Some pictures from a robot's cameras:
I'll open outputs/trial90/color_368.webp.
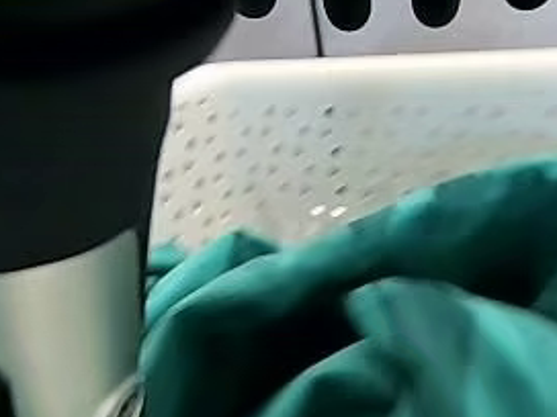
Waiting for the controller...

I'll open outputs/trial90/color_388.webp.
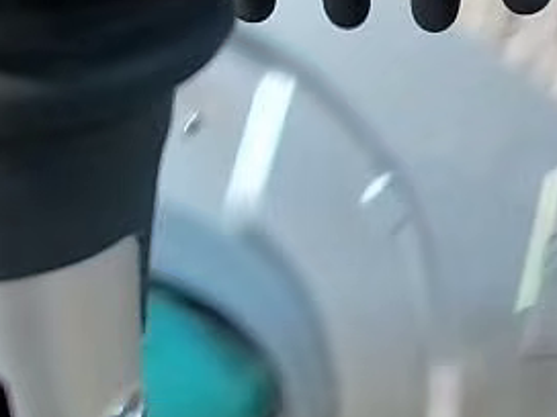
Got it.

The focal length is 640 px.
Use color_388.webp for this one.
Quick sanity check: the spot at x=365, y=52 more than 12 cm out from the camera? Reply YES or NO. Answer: YES
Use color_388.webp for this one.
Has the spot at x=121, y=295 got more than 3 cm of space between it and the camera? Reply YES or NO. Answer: YES
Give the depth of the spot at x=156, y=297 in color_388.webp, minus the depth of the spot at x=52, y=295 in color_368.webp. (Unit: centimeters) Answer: 21.8 cm
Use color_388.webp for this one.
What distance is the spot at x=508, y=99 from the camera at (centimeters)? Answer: Approx. 34.3 cm
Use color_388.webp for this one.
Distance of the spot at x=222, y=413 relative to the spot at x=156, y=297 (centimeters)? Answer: Approx. 6.7 cm
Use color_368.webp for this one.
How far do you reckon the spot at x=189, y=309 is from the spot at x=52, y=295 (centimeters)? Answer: Approx. 5.0 cm
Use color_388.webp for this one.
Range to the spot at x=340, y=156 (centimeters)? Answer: Approx. 28.4 cm
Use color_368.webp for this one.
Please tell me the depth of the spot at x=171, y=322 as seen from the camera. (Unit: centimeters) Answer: Approx. 11.4 cm
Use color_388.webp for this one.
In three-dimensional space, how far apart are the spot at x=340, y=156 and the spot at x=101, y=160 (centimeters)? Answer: Approx. 22.4 cm
